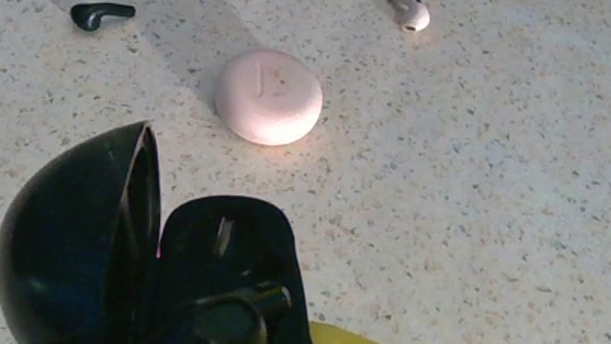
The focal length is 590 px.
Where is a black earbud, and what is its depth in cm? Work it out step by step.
Location: (102, 14)
Edge pixels: (71, 17), (132, 17)
Apparent span = 132 − 71 = 61 px
Physical span ≈ 3.0 cm
Distance from the camera = focal length × physical span / apparent span = 590 × 3.0 / 61 = 29.0 cm
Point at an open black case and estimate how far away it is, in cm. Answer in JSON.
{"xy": [207, 341], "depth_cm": 5.3}
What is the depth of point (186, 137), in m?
0.264
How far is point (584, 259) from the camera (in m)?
0.259
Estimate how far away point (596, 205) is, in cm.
27.9
